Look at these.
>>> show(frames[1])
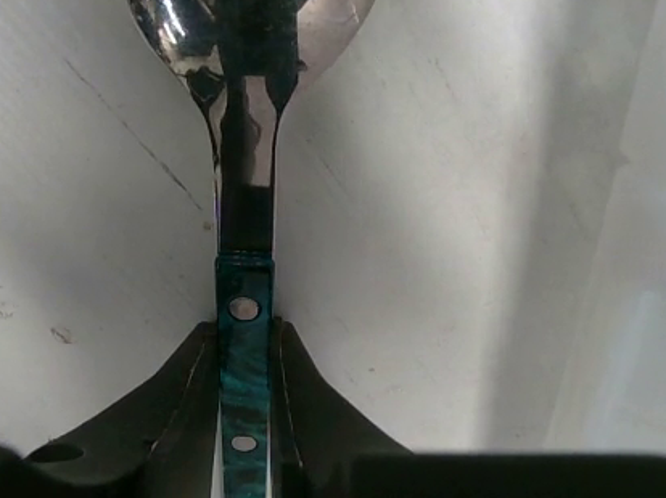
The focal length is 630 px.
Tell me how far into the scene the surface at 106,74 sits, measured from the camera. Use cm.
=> Looks like 10.9 centimeters.
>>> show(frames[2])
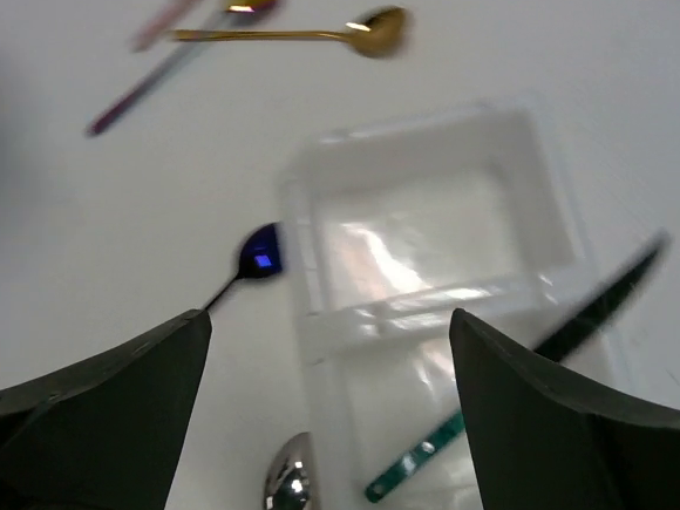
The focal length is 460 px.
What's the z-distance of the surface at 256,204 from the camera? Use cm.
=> I'd estimate 36.8 centimeters.
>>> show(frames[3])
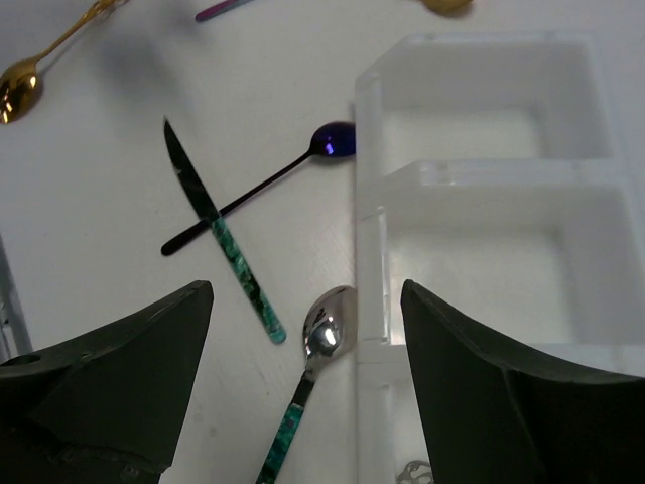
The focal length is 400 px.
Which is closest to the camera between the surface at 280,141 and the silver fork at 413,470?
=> The silver fork at 413,470 is nearer the lens.
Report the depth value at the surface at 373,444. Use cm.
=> 25.0 centimeters or so.
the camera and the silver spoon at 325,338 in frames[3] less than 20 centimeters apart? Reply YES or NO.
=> NO
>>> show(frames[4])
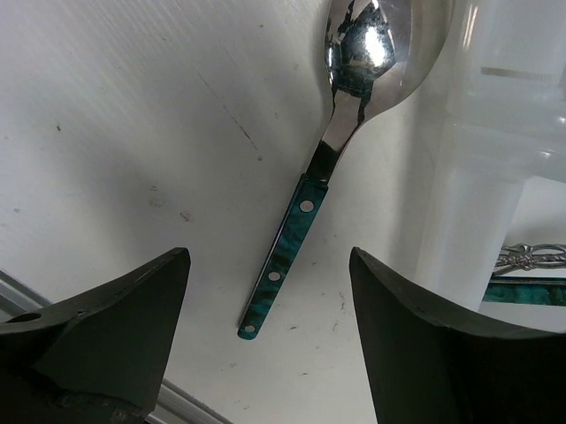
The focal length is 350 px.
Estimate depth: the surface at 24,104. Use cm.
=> It's 13.8 centimeters away.
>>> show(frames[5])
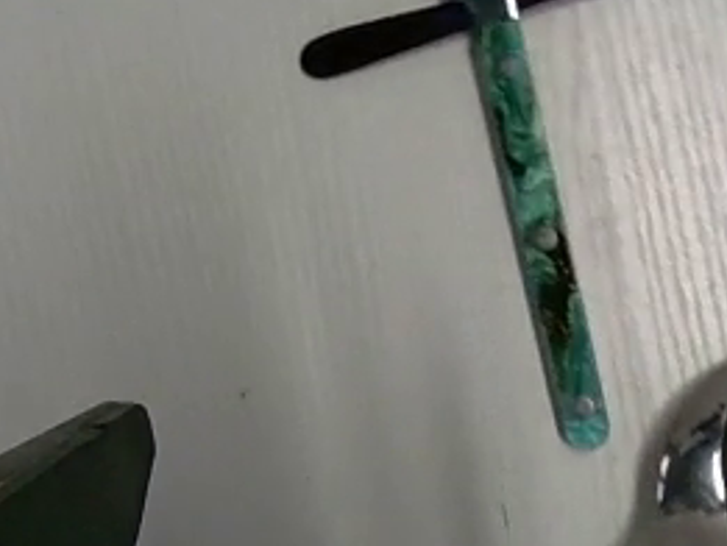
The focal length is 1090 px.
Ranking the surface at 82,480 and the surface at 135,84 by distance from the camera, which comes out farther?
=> The surface at 135,84, by depth.
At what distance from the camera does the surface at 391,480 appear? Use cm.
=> The surface at 391,480 sits about 29.9 centimeters away.
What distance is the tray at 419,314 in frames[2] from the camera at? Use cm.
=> 25.4 centimeters.
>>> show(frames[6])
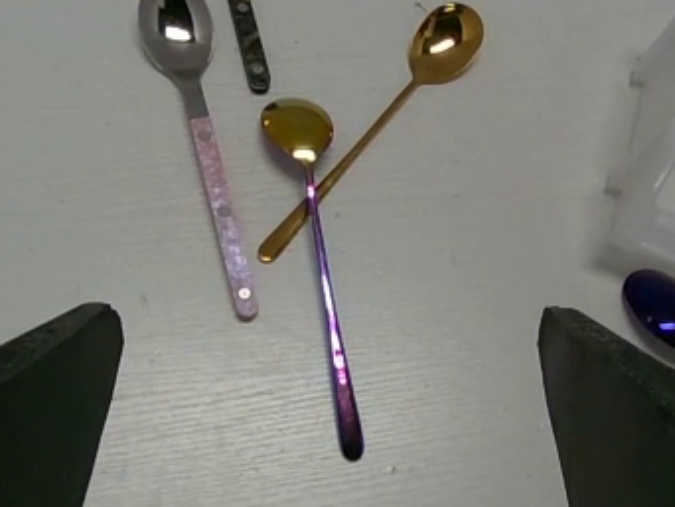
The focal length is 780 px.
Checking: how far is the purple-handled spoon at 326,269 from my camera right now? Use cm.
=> 40.8 centimeters from the camera.
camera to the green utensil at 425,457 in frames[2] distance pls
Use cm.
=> 28.1 centimeters from the camera.
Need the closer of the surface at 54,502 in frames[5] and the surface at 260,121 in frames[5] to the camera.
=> The surface at 54,502 in frames[5] is nearer.
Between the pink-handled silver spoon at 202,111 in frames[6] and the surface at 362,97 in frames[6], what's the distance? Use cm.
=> My estimate is 9.6 centimeters.
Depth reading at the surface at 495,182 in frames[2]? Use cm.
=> Its depth is about 34.8 centimeters.
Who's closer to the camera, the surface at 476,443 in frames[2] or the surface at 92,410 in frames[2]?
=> I'd say the surface at 92,410 in frames[2].
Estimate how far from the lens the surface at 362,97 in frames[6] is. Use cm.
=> It's roughly 46.2 centimeters from the lens.
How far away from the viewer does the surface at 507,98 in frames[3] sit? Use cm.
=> Estimated at 34.7 centimeters.
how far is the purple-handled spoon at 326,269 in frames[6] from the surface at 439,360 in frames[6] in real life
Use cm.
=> 7.5 centimeters
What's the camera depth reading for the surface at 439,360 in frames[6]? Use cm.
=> The depth is 40.4 centimeters.
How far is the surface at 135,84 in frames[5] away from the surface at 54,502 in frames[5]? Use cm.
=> Best guess: 20.5 centimeters.
